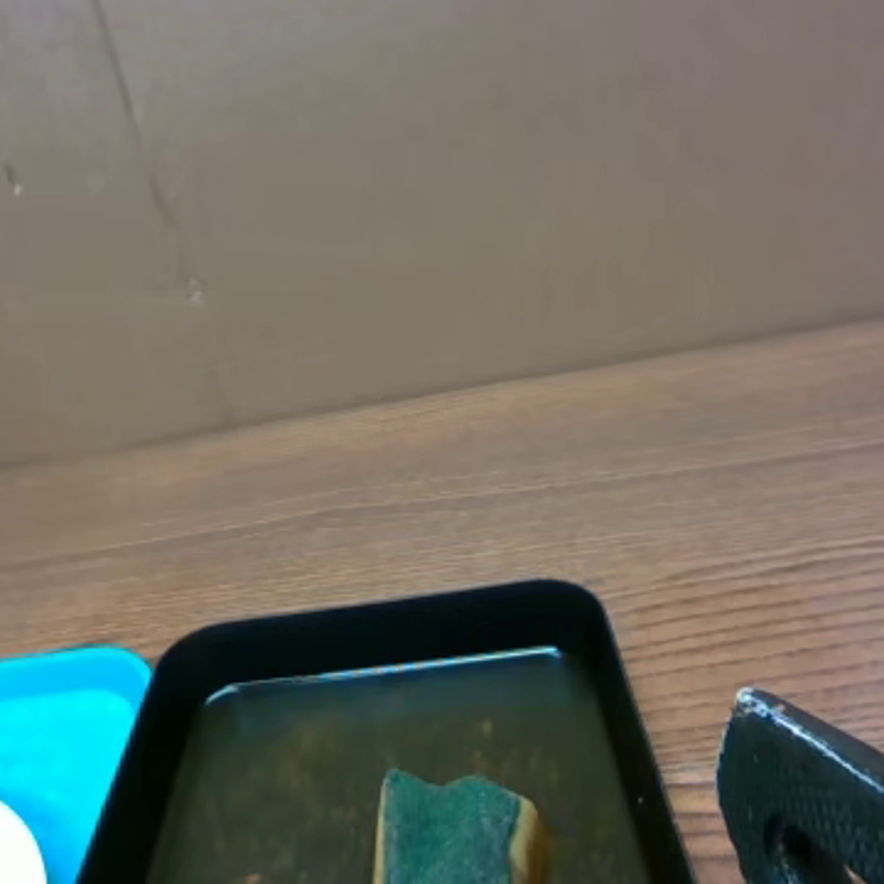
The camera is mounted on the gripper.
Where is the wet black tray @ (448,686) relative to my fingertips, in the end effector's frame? Move 1.9 inches right, 6.6 inches down and 7.7 inches forward.
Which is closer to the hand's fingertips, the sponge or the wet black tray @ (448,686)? The nearer one: the sponge.
